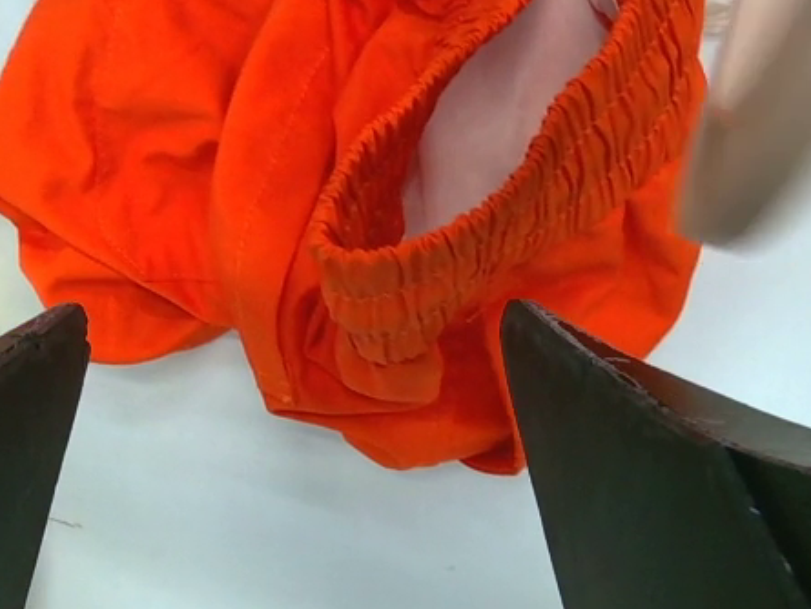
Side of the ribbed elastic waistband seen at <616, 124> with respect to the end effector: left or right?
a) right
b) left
a)
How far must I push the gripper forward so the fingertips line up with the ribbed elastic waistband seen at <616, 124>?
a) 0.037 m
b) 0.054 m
a)
